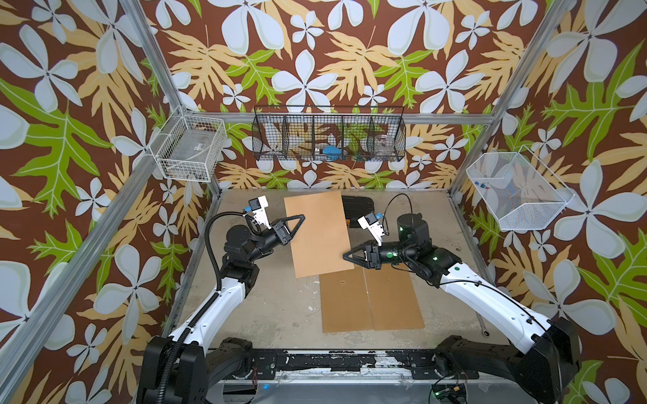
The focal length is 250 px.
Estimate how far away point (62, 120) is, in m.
0.52
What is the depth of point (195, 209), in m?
1.09
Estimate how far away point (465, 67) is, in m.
0.83
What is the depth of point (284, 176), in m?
1.21
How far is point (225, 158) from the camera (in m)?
1.13
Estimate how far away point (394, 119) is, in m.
0.94
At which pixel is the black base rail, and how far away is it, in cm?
(277, 364), 76.1 cm
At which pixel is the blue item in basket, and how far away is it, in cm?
(334, 153), 95.4 cm
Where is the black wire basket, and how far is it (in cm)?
(285, 133), 98.6 cm
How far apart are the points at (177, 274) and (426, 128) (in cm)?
113.8
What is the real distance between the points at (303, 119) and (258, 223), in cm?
48.2
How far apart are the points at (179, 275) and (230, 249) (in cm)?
55.1
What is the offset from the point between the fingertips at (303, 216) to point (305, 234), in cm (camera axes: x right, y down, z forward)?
0.5, 5.2, 0.2
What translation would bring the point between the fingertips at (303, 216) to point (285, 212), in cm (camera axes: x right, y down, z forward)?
-5.1, -1.3, -1.3
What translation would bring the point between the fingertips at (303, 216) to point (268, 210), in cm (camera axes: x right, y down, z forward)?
-9.3, -1.6, -4.4
